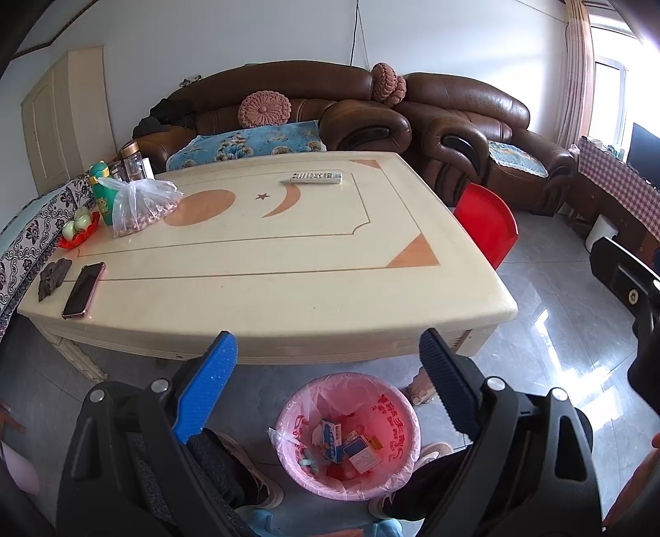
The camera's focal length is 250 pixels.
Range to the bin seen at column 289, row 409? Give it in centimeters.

roughly 41.6cm

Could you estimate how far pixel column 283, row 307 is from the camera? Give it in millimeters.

roughly 358mm

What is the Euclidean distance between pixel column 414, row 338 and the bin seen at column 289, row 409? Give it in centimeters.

roughly 26.4cm

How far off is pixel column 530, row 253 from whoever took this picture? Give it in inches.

roughly 47.0in

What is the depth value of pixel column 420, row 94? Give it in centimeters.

roughly 156.4cm

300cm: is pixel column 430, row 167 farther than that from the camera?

no

